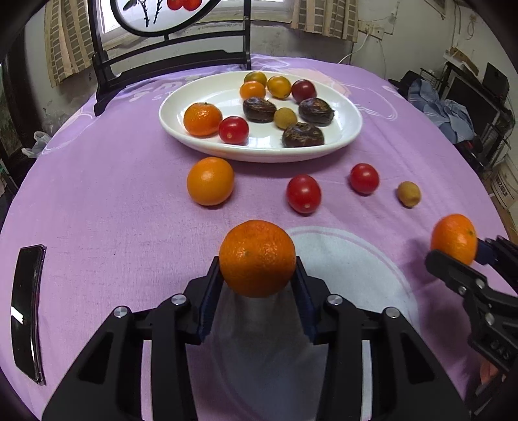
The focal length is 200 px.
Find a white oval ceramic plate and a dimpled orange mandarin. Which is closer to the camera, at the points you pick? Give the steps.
White oval ceramic plate: pixel (201, 94), depth: about 26.2 cm
Dimpled orange mandarin: pixel (257, 257), depth: about 9.9 cm
Depths: 9.9 < 26.2
Answer: dimpled orange mandarin
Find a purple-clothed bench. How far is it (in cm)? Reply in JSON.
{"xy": [97, 194], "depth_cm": 16.4}
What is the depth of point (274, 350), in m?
0.102
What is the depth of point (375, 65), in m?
0.810
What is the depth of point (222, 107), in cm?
25.1
